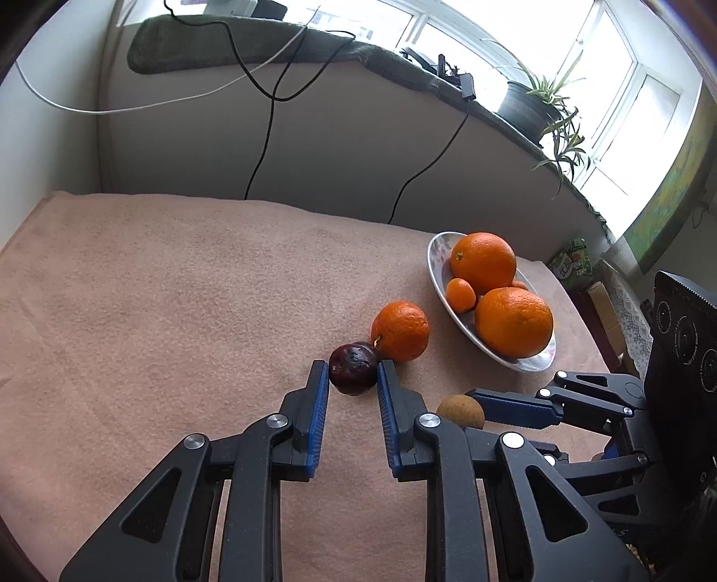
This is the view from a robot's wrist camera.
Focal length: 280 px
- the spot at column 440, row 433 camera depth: 0.071 m
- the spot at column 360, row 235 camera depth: 0.275 m
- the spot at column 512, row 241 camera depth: 0.633 m
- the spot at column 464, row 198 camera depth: 0.484 m
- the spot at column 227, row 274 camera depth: 0.184 m
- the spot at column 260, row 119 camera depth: 0.290 m
